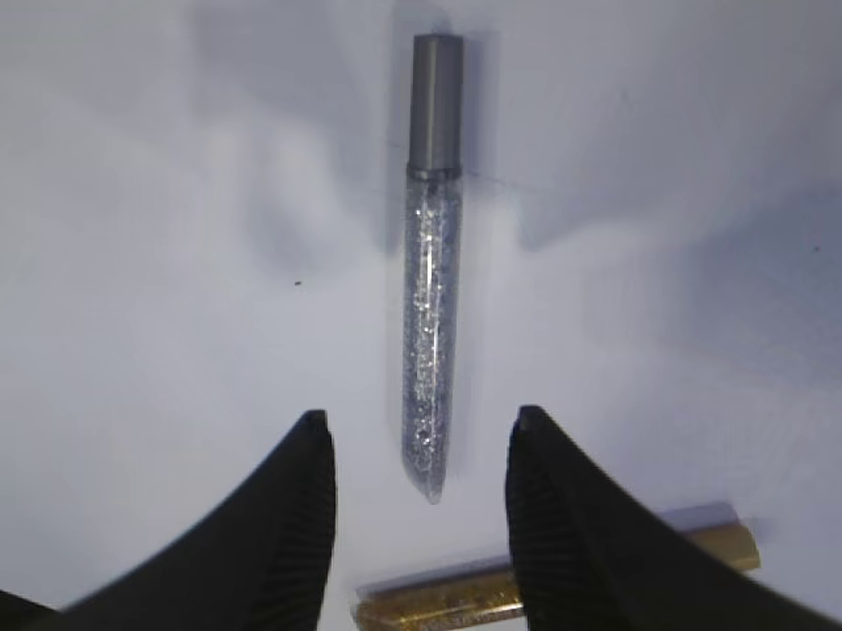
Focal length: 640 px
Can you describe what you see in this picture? Two dark gripper fingers reach over a white surface holding a clear tube of silver glitter with a grey cap and, near the bottom, a gold glittery tube.
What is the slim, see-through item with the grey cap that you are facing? A tube of silver glitter
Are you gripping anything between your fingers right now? No, your fingers are open and not holding anything.
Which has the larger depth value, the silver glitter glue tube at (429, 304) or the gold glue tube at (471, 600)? gold glue tube
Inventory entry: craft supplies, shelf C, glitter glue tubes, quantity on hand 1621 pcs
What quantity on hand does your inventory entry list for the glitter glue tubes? The entry lists 1621 pcs on hand.
